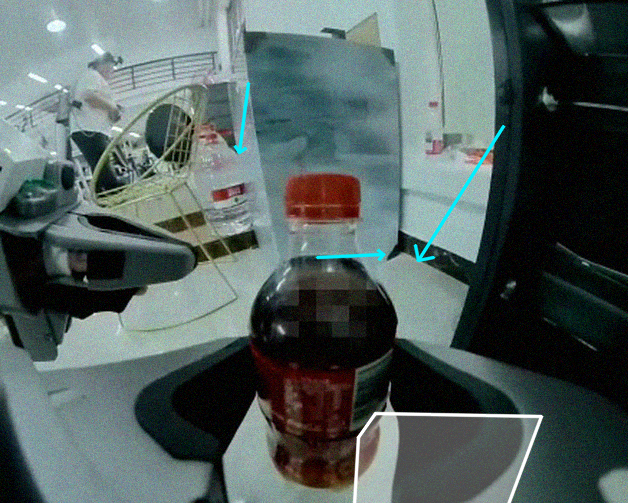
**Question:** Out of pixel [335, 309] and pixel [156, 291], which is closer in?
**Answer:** pixel [335, 309]

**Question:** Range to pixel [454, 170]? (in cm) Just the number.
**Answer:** 60.7

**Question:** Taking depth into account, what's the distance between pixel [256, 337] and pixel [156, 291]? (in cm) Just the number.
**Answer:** 113.8

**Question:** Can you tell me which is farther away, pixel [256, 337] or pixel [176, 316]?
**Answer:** pixel [176, 316]

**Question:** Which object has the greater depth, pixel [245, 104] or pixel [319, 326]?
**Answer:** pixel [245, 104]

